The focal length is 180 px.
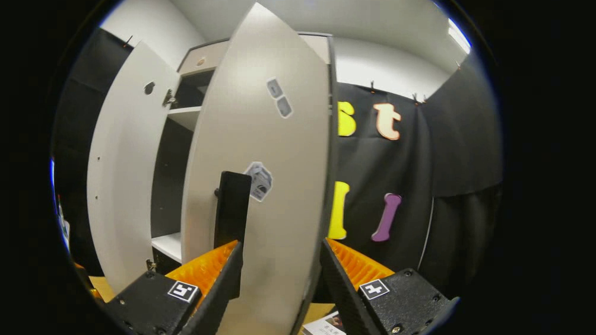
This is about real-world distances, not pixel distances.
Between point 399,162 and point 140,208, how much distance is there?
45.39 inches

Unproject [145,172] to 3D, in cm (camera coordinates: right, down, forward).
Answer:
(-45.7, 0.5, 39.3)

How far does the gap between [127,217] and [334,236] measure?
0.855m

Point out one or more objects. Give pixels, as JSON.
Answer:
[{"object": "black bar handle", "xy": [231, 213]}]

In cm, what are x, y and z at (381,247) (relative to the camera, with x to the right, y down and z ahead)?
(46.0, 45.8, 77.0)

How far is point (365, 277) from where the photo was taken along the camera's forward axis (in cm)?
8.3

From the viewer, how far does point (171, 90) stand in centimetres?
41.6

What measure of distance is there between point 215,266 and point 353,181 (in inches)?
31.90

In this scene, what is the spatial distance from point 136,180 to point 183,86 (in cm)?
39.3

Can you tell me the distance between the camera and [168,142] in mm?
481

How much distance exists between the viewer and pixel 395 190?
82.4cm

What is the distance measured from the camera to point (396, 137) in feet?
2.876

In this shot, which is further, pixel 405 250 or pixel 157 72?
pixel 405 250

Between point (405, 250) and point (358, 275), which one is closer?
point (358, 275)

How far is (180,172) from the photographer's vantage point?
1.848ft

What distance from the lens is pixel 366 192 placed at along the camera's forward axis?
2.706 ft

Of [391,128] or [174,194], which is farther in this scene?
[391,128]

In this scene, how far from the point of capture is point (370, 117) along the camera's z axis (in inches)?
35.92
